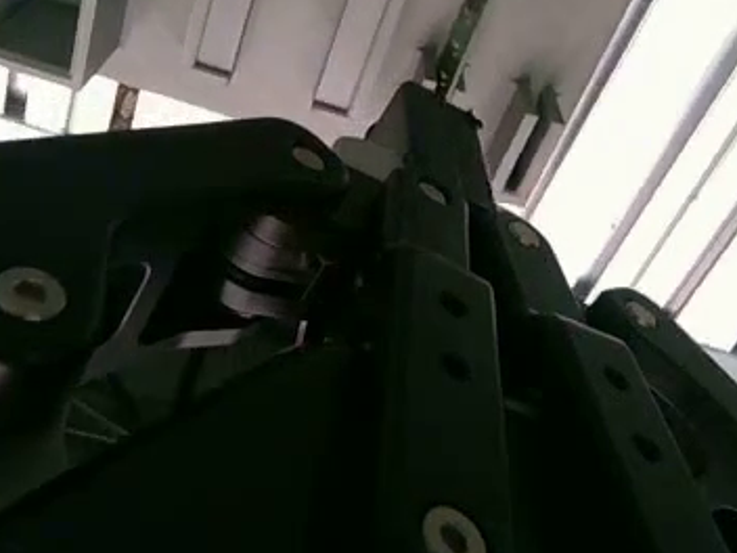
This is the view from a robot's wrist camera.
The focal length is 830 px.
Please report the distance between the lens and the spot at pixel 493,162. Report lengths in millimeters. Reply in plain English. The estimated depth of the spot at pixel 493,162 from the camera is 292 millimeters.
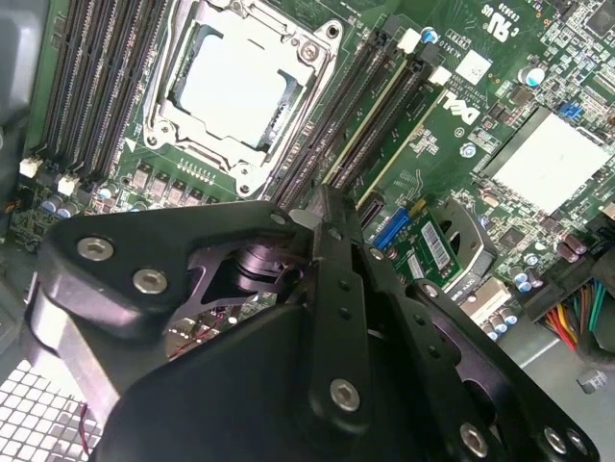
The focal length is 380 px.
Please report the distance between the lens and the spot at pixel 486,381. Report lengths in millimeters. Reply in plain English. The estimated depth of the spot at pixel 486,381 from the camera is 100 millimeters.
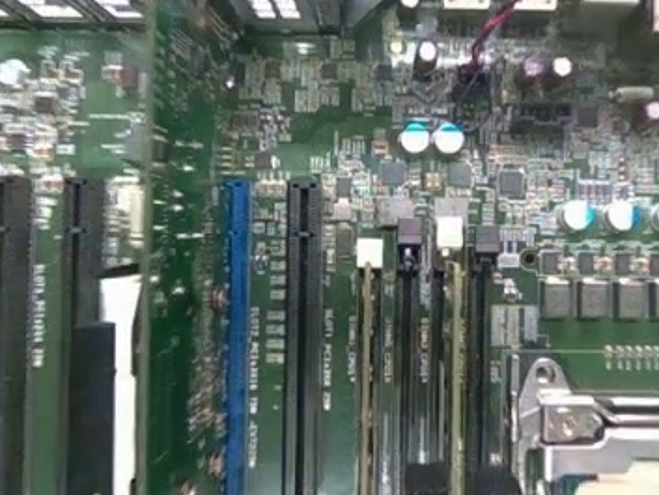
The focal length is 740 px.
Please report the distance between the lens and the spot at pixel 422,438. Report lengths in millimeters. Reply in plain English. The estimated depth of the spot at pixel 422,438 from the camera is 207 millimeters.
